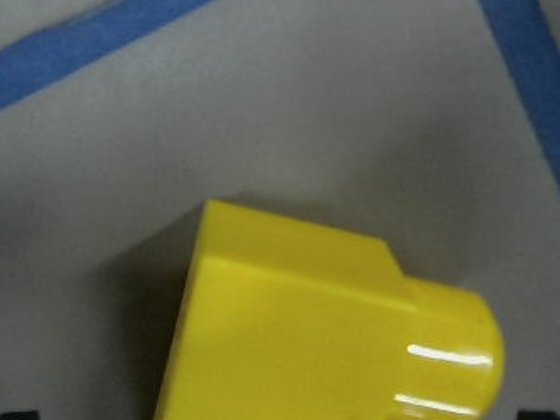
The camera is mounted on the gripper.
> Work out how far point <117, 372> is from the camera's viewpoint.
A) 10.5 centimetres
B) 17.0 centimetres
B
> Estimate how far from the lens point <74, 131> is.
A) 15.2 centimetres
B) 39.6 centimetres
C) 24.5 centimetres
A
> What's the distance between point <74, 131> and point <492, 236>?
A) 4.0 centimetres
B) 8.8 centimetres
B
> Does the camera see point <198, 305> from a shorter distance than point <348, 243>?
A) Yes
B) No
A
